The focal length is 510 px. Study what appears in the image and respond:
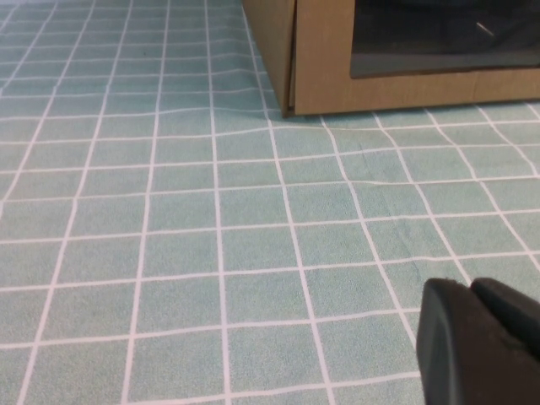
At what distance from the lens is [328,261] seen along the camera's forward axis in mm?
315

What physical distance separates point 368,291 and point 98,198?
0.20 meters

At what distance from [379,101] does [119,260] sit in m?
0.26

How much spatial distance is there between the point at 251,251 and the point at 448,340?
0.769ft

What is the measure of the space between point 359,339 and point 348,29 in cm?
24.8

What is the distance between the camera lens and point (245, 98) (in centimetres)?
48.4

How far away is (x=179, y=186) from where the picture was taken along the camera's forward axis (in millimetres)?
375

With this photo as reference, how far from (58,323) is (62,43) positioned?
1.375 ft

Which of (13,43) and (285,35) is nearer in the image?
(285,35)

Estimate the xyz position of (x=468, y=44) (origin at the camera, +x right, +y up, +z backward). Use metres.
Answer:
(0.164, 0.137, -0.432)

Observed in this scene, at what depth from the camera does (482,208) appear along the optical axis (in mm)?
355

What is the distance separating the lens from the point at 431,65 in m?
0.44

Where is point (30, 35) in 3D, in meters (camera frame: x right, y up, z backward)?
(-0.284, 0.203, -0.610)

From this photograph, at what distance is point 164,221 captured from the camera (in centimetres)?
34.5

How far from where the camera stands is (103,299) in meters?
0.29

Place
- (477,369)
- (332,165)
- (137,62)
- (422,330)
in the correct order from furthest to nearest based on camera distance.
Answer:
(137,62), (332,165), (422,330), (477,369)

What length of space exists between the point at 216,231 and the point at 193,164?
3.28 inches

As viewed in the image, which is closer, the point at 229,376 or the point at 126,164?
the point at 229,376

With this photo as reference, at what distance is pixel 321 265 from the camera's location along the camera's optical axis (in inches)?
12.29

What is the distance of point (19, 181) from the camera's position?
0.38 meters

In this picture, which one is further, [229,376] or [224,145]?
[224,145]

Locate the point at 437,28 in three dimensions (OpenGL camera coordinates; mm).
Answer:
(135, 146, -422)

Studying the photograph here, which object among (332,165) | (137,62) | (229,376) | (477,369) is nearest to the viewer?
(477,369)
